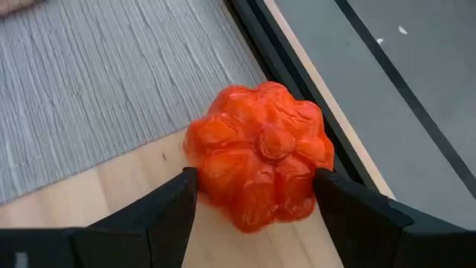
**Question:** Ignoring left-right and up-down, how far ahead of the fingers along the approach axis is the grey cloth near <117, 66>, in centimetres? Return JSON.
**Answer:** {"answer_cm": 8.1}

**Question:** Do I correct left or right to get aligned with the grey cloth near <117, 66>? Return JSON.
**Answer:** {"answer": "left"}

